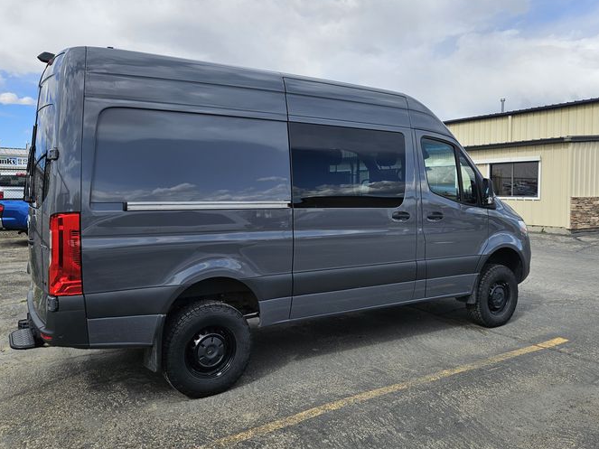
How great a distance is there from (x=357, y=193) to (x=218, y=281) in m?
1.58

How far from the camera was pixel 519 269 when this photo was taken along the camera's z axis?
19.7 feet

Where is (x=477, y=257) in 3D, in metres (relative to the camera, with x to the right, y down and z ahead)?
(2.07, 0.37, 5.50)

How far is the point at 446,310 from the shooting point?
6571 millimetres

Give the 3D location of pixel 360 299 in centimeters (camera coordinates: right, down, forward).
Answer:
(60, 74, 469)

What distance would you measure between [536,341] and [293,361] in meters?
2.70

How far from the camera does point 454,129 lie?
25068 millimetres

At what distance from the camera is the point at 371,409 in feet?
11.9

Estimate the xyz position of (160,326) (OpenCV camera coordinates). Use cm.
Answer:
(-105, 77, 361)

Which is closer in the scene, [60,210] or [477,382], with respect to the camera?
[60,210]

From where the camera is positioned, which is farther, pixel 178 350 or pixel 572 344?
pixel 572 344

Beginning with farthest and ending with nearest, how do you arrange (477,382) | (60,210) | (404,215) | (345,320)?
1. (345,320)
2. (404,215)
3. (477,382)
4. (60,210)

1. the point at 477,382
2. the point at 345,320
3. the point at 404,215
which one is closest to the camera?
the point at 477,382

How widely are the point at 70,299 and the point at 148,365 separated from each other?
2.80 feet

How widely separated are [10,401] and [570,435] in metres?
4.14

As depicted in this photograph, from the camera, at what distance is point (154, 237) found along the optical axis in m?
3.52

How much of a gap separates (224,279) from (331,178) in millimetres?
1349

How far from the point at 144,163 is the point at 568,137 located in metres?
16.1

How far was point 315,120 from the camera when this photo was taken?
4345 millimetres

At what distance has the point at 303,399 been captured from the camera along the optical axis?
3.79 m

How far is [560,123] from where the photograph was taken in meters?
20.7

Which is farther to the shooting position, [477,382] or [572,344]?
[572,344]

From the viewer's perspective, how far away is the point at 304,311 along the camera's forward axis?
14.3 ft
